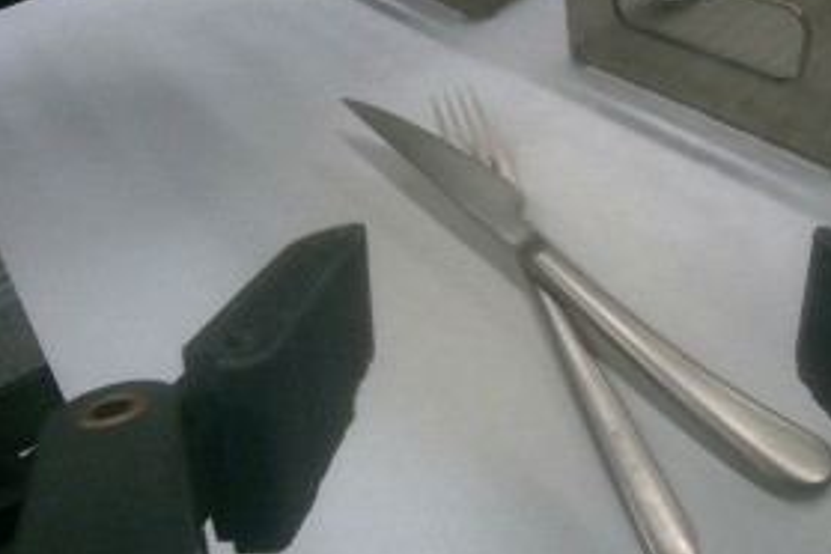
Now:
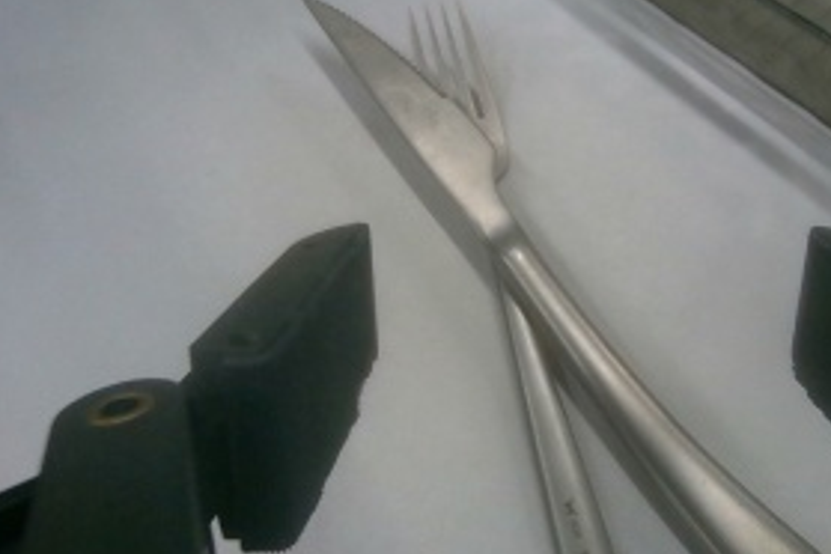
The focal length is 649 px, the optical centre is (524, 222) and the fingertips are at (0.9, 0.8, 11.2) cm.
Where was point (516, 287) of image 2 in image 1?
[546, 280]
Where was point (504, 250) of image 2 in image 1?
[533, 254]
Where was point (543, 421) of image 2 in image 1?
[580, 375]
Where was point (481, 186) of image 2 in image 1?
[505, 213]
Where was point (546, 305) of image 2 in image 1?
[573, 290]
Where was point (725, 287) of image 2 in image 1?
[713, 265]
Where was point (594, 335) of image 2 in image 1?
[613, 306]
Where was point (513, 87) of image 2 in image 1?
[519, 148]
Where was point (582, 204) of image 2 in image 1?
[588, 222]
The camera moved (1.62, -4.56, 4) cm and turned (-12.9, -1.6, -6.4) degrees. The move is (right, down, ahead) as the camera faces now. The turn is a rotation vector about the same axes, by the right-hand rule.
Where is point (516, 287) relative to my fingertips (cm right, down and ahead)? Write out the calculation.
In image 1: (546, 280)
Lens distortion: small
Without the rotation = (546, 280) rotated by (12.9, 1.6, 6.4) degrees = (566, 137)
Parallax in y = 137 - 287 = -150 px
Pixels from centre = 137 - 222 = -85 px
Depth = (focal length · move down - pixels from centre · move ahead) / parallax = (649 · (-4.56) - (-85) · 4) / (-150) = (-2959.44 - (-340)) / (-150) = -2619.44 / (-150) = 17.5 cm
Right of the camera = (x - centre x) · depth / focal length = (516 - 524) · 17.5 / 649 = -0.2 cm
Down from the camera = (y - centre y) · depth / focal length = (287 - 222) · 17.5 / 649 = 1.8 cm
From the fingertips = (right, down, depth) - fingertips = (-0.2, 1.8, 17.5) - (0.9, 0.8, 11.2) = (-1.1, 1.0, 6.3) cm
Would the fingertips close on that exact spot? no
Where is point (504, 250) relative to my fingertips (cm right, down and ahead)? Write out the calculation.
In image 1: (533, 254)
Lens distortion: small
Without the rotation = (533, 254) rotated by (12.9, 1.6, 6.4) degrees = (556, 109)
Parallax in y = 109 - 250 = -141 px
Pixels from centre = 109 - 222 = -113 px
Depth = (focal length · move down - pixels from centre · move ahead) / parallax = (649 · (-4.56) - (-113) · 4) / (-141) = (-2959.44 - (-452)) / (-141) = -2507.44 / (-141) = 17.8 cm
Right of the camera = (x - centre x) · depth / focal length = (504 - 524) · 17.8 / 649 = -0.5 cm
Down from the camera = (y - centre y) · depth / focal length = (250 - 222) · 17.8 / 649 = 0.8 cm
From the fingertips = (right, down, depth) - fingertips = (-0.5, 0.8, 17.8) - (0.9, 0.8, 11.2) = (-1.4, 0.0, 6.6) cm
Would the fingertips close on that exact spot? no
